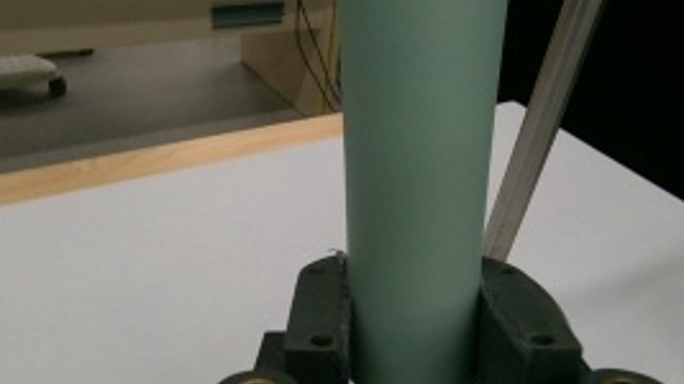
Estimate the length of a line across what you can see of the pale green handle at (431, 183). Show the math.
Physical size ≈ 2.1 cm
Opposite edges: (347, 183), (485, 183)
Size in pixels = 485 − 347 = 138 px
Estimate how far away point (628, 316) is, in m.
0.419
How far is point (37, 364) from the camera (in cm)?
32.2
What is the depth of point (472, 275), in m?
0.090
